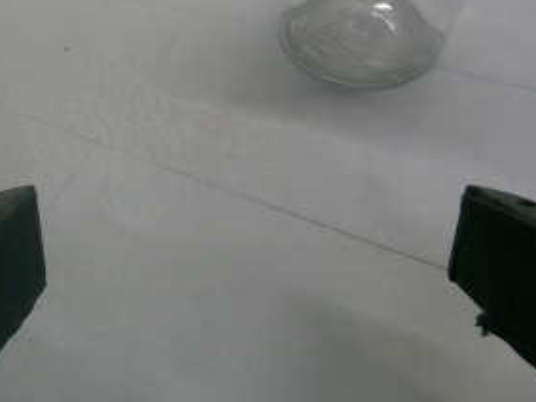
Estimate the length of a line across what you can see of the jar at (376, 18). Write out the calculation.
Actual size ≈ 8.5 cm
Opposite edges: (281, 18), (457, 18)
Size in pixels = 457 − 281 = 176 px
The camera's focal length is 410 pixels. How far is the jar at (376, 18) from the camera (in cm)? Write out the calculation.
Distance from the camera = focal length × actual size / size in pixels = 410 × 8.5 / 176 = 19.8 cm
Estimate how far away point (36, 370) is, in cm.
13.3
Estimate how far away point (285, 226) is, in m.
0.151
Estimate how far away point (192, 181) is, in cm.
16.5
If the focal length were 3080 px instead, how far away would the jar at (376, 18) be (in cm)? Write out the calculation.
Distance from the camera = focal length × actual size / size in pixels = 3080 × 8.5 / 176 = 148.8 cm
